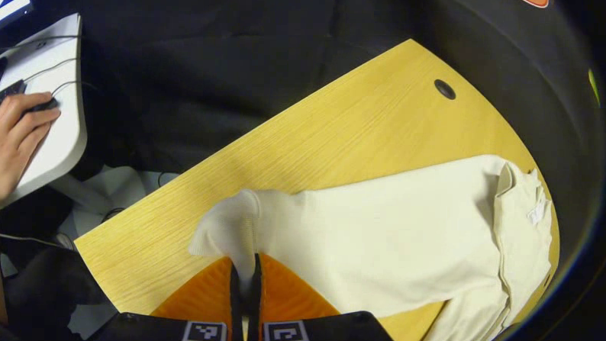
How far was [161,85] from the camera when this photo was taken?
64.9 cm

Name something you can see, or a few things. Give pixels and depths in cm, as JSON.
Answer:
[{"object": "light wooden table", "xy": [328, 129], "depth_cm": 29.5}, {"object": "white side desk", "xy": [57, 129], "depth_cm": 19.5}, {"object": "cream-white garment", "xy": [404, 235], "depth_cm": 24.8}]

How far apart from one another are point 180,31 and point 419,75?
1.988 feet

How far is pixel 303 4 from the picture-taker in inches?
20.44

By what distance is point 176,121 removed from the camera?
0.821 metres

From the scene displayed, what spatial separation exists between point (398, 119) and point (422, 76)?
0.605 ft

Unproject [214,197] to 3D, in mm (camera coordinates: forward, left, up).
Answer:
(227, 86, -31)

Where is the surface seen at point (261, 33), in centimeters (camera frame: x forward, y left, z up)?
(58.4, 9.8, 43.7)

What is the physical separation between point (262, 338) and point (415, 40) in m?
0.710

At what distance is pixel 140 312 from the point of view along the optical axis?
152mm

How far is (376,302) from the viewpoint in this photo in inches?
8.00

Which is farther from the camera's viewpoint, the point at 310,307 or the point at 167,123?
the point at 167,123

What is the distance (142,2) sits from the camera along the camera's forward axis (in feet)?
1.215

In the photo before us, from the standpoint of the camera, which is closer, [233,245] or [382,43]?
[233,245]

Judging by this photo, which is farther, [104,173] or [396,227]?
[104,173]

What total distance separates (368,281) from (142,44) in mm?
783

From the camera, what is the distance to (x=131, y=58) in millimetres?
516

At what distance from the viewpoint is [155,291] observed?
16.9 centimetres
